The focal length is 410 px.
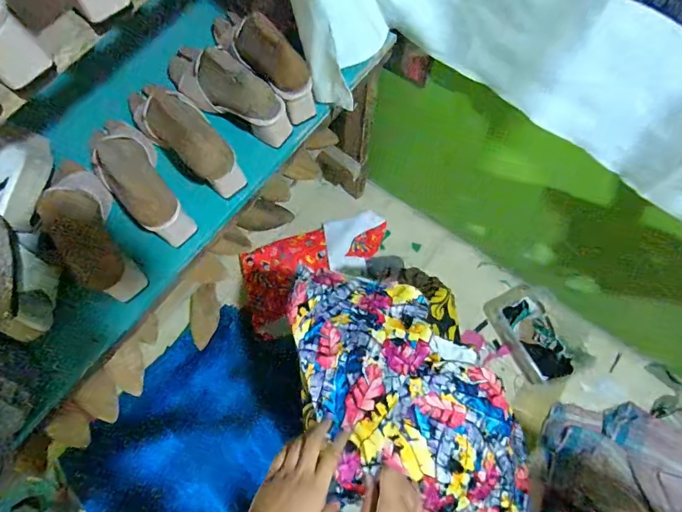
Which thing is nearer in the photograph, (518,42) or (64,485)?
(518,42)

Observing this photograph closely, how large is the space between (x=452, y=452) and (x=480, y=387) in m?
0.101

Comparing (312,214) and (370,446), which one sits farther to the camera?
(312,214)

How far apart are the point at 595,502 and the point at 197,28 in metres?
1.329

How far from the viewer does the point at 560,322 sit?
1.168 meters

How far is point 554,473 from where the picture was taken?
1.020m

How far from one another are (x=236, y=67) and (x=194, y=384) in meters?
0.870

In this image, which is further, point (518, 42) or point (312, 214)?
point (312, 214)

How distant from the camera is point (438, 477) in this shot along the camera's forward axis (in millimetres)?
526

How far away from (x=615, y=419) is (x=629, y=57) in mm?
915

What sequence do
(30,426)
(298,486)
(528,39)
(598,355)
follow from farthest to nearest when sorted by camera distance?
1. (598,355)
2. (528,39)
3. (30,426)
4. (298,486)

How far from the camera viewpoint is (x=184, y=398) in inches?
44.21

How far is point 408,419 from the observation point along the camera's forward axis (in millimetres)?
551

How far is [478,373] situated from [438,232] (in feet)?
2.526

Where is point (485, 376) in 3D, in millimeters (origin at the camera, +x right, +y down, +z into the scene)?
(207, 172, 594)

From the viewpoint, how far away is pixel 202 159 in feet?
1.750

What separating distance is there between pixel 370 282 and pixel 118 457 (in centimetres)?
86.8

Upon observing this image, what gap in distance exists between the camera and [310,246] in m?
1.221

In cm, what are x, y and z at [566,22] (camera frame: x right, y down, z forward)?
(30.6, -31.6, 56.2)

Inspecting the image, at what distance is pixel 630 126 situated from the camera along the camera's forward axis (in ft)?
1.884

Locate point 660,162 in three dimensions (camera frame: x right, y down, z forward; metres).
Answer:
(0.433, -0.127, 0.562)

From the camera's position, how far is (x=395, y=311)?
2.038 ft

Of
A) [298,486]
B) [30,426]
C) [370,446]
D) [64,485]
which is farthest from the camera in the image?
[64,485]
